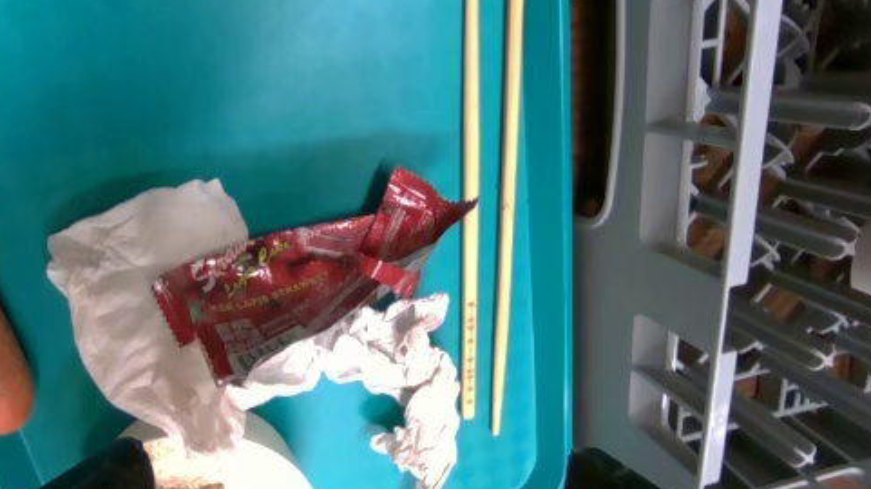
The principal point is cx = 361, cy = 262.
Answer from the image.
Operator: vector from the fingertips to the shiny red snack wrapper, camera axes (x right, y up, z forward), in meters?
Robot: (-0.043, 0.019, 0.155)
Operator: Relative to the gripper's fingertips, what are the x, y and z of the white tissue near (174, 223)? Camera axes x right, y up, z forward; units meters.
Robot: (-0.079, 0.050, 0.159)
